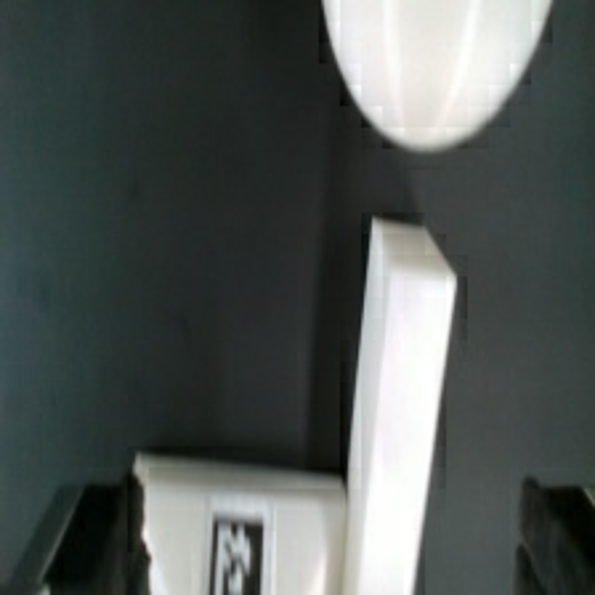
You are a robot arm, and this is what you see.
Q: From the camera, how far is the white rim bar near <399, 373>? (in metres)
A: 0.137 m
Q: From the camera, how far is the spot at pixel <41, 115>? (in metres)
A: 0.144 m
Q: From the camera, how far is the spot at pixel <349, 160>? (in metres)
A: 0.152 m
Q: From the camera, how far is the spot at pixel <179, 338>? (in metres)
A: 0.163 m
